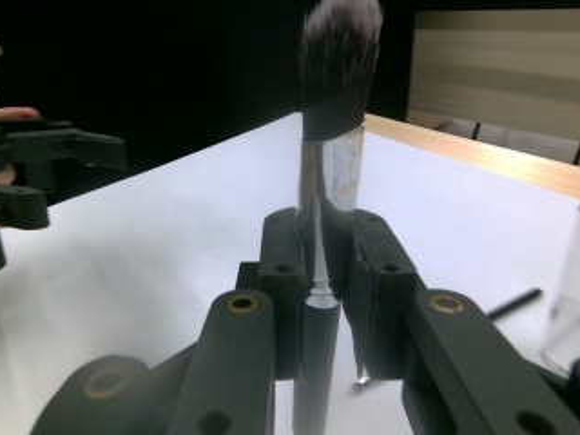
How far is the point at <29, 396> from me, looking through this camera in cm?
25.9 centimetres.
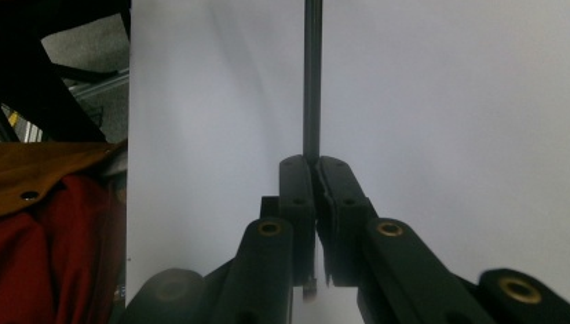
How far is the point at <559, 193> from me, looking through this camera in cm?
17.3 centimetres.
